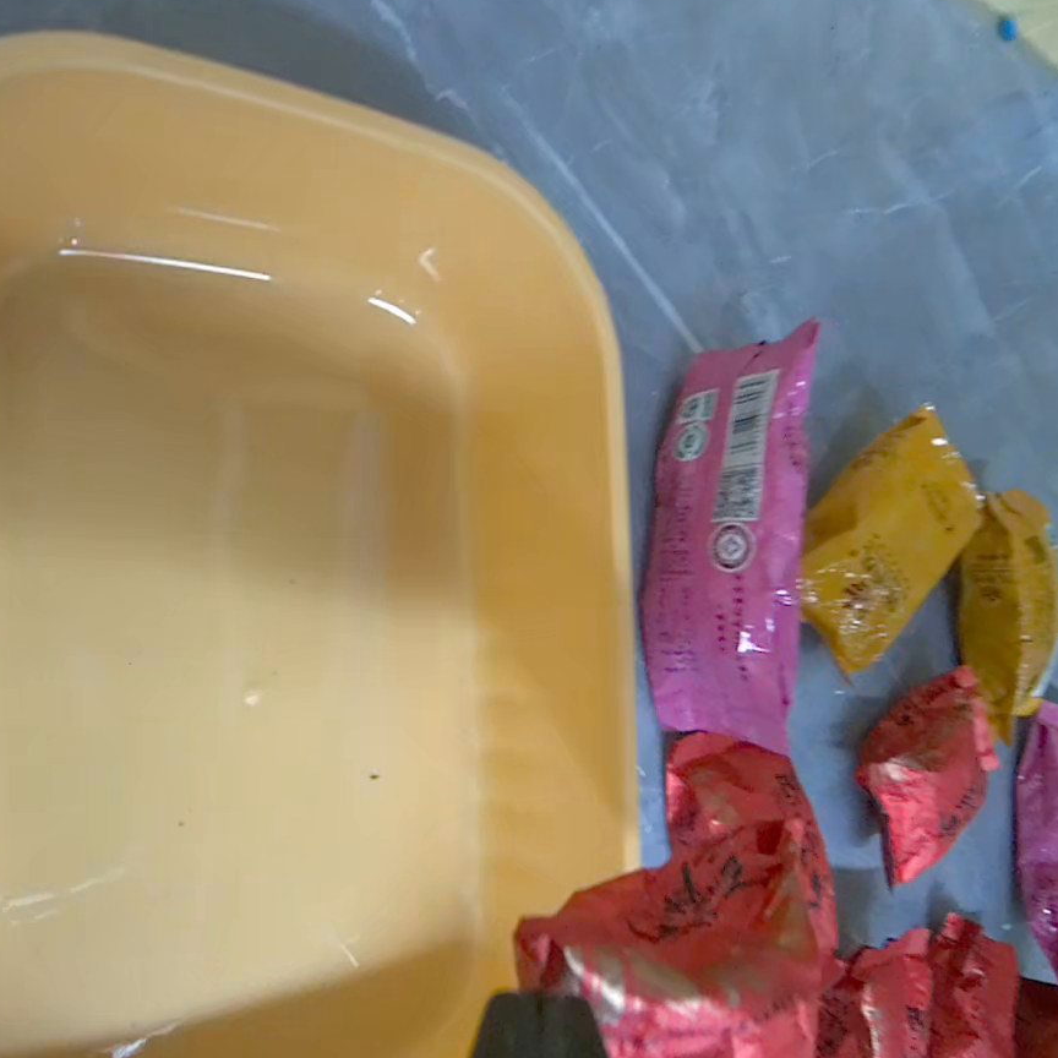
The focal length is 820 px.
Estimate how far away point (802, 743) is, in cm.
35.6
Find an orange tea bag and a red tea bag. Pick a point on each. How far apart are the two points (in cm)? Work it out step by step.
Orange tea bag: at (888, 529), depth ≈ 33.9 cm
Red tea bag: at (928, 759), depth ≈ 35.4 cm
Difference across the image ≈ 9.5 cm
Depth difference = 35.4 − 33.9 = 1.5 cm
Distance = √(difference across the image² + depth difference²) = √(9.5² + 1.5²) = 9.6 cm
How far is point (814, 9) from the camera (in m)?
0.382
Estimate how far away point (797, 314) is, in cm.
36.6
